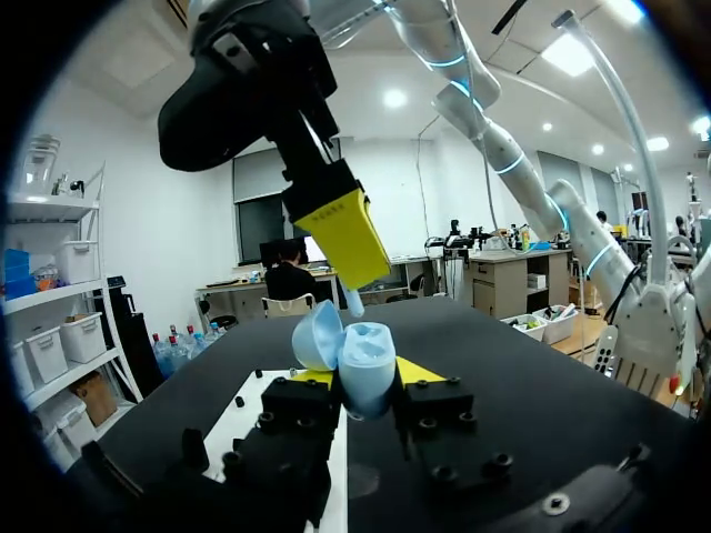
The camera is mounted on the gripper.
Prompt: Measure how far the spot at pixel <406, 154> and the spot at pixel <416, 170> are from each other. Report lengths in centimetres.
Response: Estimated: 25.9 centimetres.

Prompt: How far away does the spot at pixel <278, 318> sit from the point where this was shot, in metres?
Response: Approximately 0.689 metres.

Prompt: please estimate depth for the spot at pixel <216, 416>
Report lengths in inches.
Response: The depth is 8.3 inches.

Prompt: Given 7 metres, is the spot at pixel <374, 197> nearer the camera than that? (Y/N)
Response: Y

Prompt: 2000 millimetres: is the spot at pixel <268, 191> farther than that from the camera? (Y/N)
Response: Y

